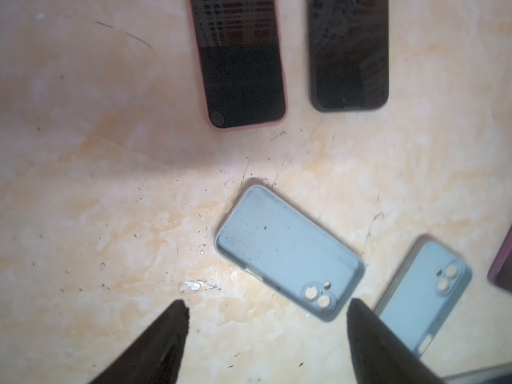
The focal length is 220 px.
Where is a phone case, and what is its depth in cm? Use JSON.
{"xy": [267, 237], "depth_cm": 21.6}
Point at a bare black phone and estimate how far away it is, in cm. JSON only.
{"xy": [348, 24], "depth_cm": 19.3}
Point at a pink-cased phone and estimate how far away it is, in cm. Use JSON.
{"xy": [274, 123], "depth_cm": 19.6}
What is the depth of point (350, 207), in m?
0.224
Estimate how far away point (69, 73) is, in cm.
18.1
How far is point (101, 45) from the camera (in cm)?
18.1
